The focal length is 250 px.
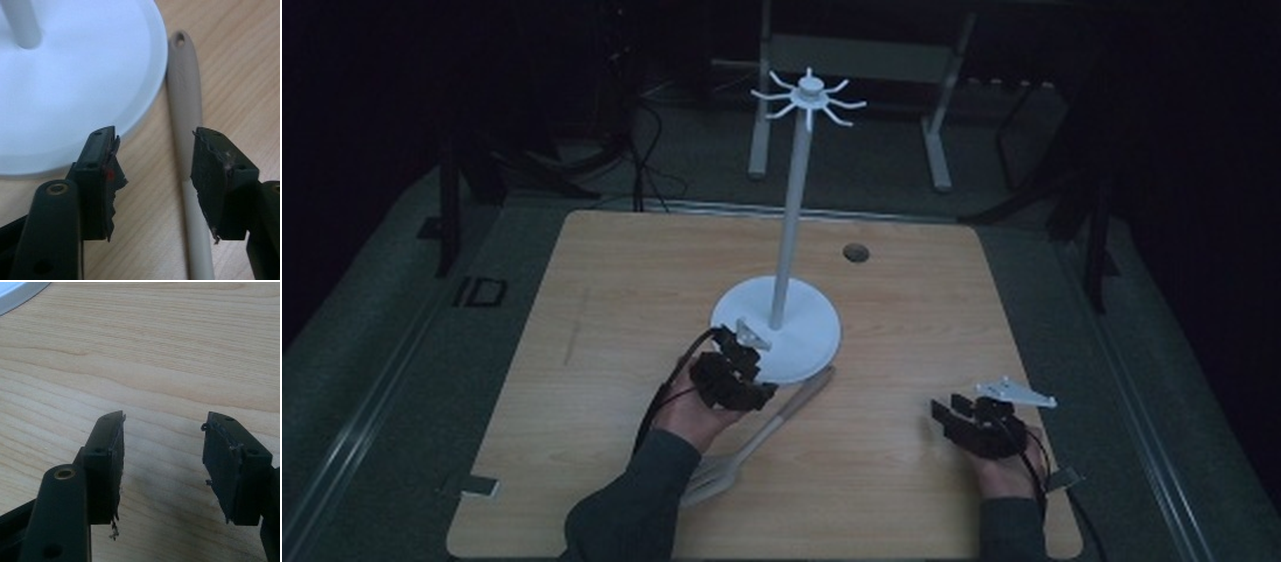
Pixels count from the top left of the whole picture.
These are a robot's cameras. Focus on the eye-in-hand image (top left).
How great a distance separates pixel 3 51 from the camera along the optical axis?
0.606 ft

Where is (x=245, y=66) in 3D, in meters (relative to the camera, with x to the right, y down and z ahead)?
(0.088, -0.062, 0.215)

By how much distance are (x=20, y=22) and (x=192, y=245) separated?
18.3 centimetres

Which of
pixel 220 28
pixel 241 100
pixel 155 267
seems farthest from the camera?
pixel 220 28

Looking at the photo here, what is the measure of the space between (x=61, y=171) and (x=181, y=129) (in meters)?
0.086

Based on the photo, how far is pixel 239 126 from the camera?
0.639ft

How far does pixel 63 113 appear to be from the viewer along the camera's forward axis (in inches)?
6.84

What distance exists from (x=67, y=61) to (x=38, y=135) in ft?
0.204

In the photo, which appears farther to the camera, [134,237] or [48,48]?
[48,48]

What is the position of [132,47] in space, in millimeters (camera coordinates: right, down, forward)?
(-6, -73, 198)

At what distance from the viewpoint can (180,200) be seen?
0.172 m

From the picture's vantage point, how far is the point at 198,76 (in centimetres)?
19.0

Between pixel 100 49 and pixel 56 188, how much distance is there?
14.9cm

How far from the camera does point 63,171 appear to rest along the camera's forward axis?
0.164 meters

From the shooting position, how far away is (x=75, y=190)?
7.0cm

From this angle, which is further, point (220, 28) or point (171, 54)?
point (220, 28)

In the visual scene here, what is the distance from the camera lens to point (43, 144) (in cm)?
16.4
